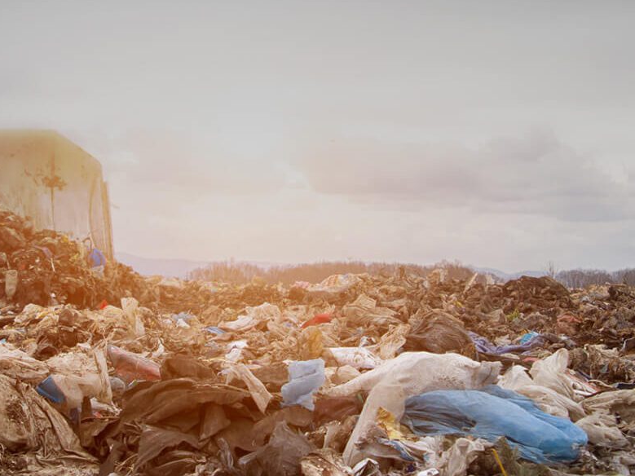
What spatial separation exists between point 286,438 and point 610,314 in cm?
534

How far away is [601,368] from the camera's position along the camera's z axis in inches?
195

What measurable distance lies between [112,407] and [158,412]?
40 centimetres

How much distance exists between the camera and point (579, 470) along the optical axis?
3.27 meters

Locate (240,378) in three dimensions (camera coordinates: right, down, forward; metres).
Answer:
(-0.37, 0.66, 3.50)

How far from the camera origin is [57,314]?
598cm

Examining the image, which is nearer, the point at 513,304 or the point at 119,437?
the point at 119,437

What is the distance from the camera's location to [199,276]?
537 inches

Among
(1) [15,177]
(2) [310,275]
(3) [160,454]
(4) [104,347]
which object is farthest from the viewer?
(2) [310,275]

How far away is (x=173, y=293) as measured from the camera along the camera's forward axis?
1079cm

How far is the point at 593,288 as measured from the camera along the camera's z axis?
34.0 feet

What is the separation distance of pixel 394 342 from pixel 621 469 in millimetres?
2031

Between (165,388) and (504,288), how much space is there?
21.7 ft

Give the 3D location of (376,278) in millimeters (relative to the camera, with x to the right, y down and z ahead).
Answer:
(798, 583, 11004)

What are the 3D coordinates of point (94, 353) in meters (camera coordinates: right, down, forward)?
(-1.21, 0.63, 3.91)

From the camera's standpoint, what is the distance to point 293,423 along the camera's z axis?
3403 mm

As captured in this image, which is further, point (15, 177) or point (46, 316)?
point (15, 177)

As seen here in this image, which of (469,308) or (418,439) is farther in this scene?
(469,308)

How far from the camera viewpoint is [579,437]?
135 inches

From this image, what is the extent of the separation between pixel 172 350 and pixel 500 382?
203 centimetres

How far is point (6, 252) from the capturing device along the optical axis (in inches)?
350

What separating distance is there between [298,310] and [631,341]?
11.3 feet

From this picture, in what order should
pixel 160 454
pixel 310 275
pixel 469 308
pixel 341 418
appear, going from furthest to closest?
pixel 310 275 → pixel 469 308 → pixel 341 418 → pixel 160 454
